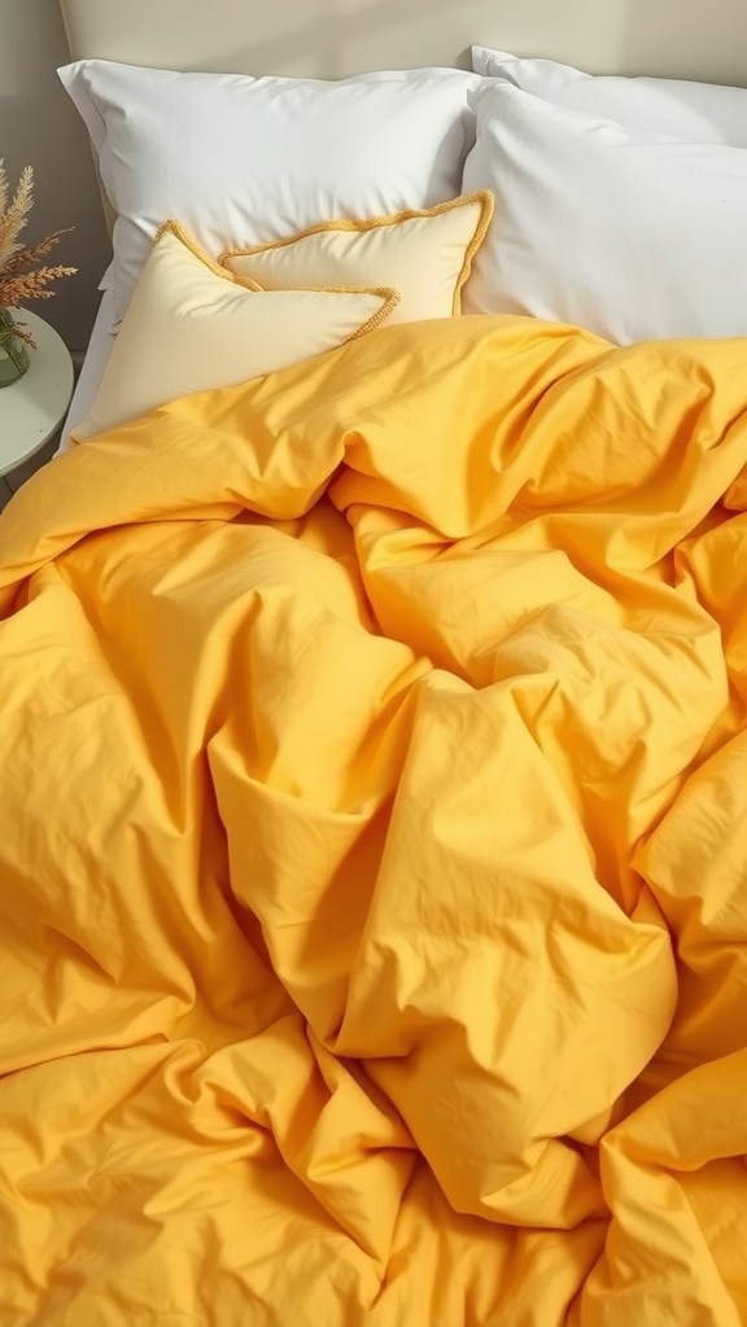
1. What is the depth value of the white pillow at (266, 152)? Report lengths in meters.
Roughly 2.884 meters from the viewpoint.
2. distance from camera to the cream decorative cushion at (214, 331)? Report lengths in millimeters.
Around 2719 millimeters.
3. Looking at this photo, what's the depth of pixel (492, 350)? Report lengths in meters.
Looks like 2.617 meters.
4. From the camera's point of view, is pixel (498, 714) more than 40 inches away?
Yes.
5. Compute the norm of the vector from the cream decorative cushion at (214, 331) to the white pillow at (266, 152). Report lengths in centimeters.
They're about 37.6 centimeters apart.
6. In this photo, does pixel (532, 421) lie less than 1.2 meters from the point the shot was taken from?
No.
